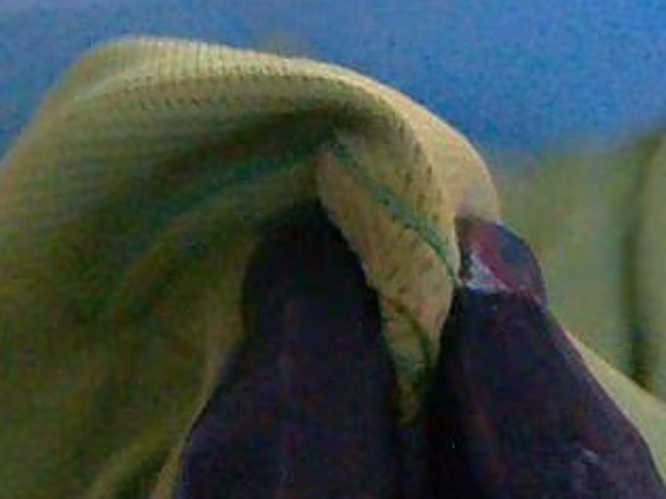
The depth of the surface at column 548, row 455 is 6.1cm.
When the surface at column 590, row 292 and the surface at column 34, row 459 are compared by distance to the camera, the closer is the surface at column 34, row 459.
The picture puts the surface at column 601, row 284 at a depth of 23.6cm.
